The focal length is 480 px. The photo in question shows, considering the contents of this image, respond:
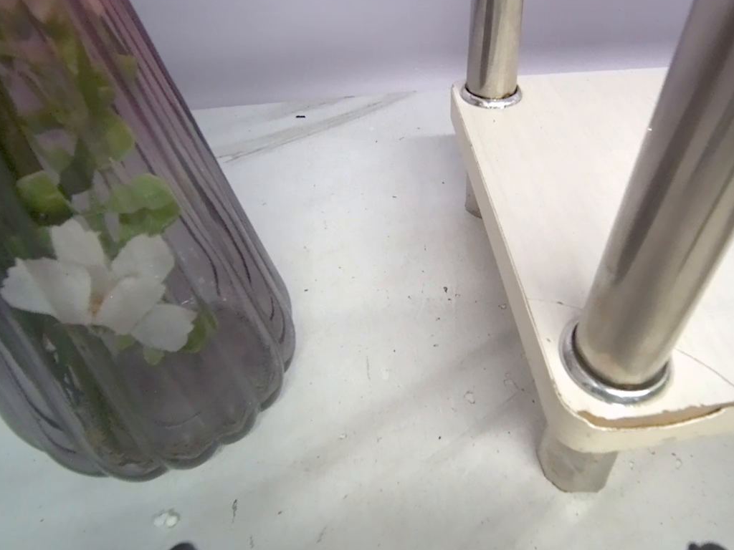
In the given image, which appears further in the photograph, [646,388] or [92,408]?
[92,408]

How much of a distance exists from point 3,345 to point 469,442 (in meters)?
0.149

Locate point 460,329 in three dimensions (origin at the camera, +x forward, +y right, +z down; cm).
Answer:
(22.3, 4.6, 2.4)

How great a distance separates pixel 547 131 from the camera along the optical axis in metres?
0.215

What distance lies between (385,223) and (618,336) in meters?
0.191

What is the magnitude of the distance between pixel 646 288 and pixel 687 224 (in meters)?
0.018

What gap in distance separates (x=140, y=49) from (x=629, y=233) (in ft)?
0.435

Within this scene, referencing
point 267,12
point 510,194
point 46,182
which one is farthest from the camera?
point 267,12

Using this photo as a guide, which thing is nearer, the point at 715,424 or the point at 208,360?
the point at 715,424

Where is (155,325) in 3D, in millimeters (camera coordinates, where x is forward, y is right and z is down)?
(155, -60, 14)

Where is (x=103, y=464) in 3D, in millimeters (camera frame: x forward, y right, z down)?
(179, -86, 61)

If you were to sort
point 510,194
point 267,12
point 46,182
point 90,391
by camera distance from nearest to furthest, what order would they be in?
point 46,182 < point 90,391 < point 510,194 < point 267,12

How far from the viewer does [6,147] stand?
12.8 cm

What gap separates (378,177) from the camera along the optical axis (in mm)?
321

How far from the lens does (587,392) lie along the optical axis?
0.118 m

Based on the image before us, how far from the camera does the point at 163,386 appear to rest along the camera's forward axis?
16.6 centimetres

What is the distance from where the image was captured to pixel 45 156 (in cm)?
13.2

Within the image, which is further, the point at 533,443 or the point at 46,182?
the point at 533,443

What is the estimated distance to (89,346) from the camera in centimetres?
15.2

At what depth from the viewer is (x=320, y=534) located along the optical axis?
170mm

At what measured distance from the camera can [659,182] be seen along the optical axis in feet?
0.270

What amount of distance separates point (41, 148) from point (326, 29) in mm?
323

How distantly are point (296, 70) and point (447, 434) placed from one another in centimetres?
33.7
